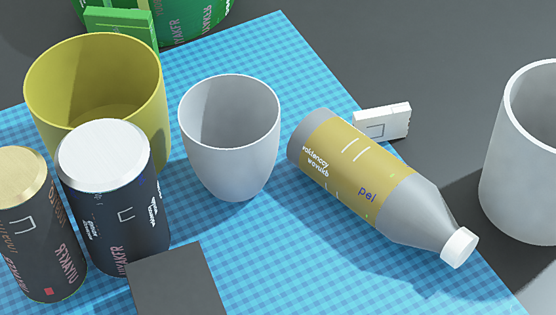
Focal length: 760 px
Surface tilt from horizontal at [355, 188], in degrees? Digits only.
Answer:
58
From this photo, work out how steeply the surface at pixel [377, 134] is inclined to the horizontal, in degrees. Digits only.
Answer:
90
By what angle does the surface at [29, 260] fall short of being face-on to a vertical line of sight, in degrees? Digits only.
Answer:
90
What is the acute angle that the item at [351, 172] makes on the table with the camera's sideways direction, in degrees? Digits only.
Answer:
46
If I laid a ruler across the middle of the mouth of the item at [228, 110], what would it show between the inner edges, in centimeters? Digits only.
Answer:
8
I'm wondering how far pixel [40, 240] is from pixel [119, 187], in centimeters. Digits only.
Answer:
7
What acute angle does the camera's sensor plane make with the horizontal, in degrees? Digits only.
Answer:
39
